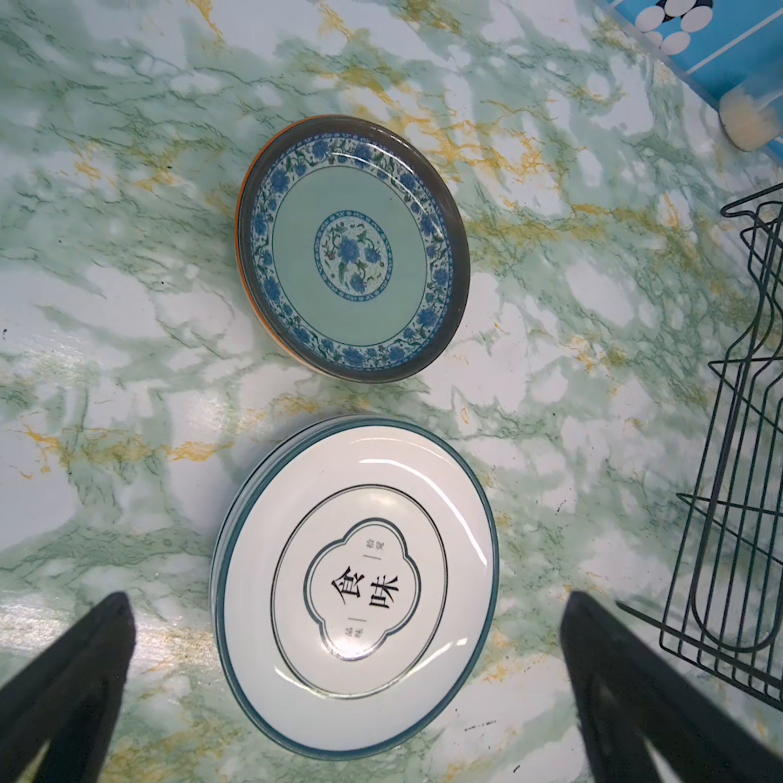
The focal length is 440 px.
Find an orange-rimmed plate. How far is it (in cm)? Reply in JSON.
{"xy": [247, 211], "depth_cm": 23.5}
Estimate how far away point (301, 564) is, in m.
0.272
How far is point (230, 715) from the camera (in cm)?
26.6
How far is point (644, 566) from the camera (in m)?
0.394
